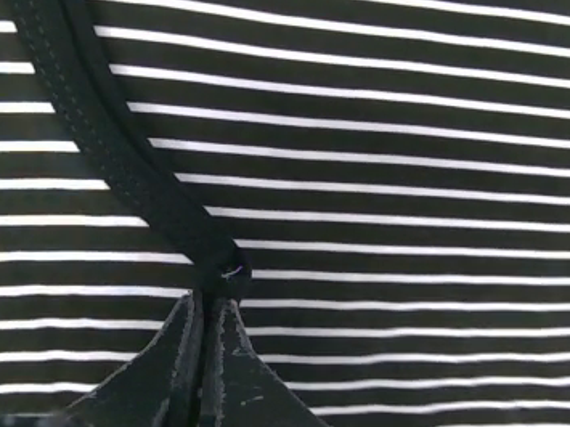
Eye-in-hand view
the spot at pixel 188,16 z distance from camera (millimeters) = 171
the spot at pixel 254,114 distance from viewpoint (millimeters) = 181
estimated 3D distance, the spot at pixel 232,260 to the spot at pixel 254,114 (millimeters) = 43
distance from the spot at pixel 188,16 to the spot at pixel 297,7 (millimeters) = 31
farther item, the spot at pixel 138,92 vs the spot at pixel 476,90 = spot at pixel 476,90
point-to-point distance the spot at pixel 476,90–the spot at pixel 138,92 (millimeters) = 103
the spot at pixel 76,231 camera range (millimeters) = 173
depth at the spot at pixel 297,7 (millimeters) = 180
